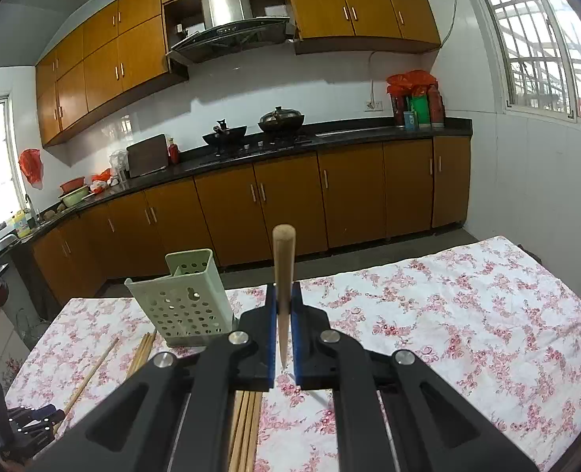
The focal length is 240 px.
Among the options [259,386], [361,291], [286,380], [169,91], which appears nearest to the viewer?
[259,386]

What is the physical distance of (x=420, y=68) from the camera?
1566 millimetres

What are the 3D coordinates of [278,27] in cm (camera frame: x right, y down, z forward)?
(-6.5, -138.4, 116.5)

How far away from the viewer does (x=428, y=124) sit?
5.164 ft

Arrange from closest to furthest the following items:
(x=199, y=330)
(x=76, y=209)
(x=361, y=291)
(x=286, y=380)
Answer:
(x=286, y=380)
(x=199, y=330)
(x=361, y=291)
(x=76, y=209)

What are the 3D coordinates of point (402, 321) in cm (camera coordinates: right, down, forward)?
(17.7, 13.5, 33.7)

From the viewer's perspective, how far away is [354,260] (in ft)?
5.15

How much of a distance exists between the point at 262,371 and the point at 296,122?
1622mm

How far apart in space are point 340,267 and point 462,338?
1261mm

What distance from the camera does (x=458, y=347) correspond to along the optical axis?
258 mm

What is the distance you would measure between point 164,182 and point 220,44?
3.471 ft

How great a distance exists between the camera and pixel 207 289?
11.74 inches

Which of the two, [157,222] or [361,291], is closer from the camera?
[361,291]

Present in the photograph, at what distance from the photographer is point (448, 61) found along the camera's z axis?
119.2 centimetres

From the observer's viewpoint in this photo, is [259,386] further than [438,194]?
No

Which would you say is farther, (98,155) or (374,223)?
(98,155)

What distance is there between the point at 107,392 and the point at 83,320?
0.892 feet

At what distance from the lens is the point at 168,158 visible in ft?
5.91

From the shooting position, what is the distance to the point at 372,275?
1.487ft

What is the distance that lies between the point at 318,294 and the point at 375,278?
11.7 cm

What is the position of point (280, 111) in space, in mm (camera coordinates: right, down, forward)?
(-60, -814, 1437)

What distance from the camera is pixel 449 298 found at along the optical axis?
350 mm

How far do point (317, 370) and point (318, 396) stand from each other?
245 millimetres
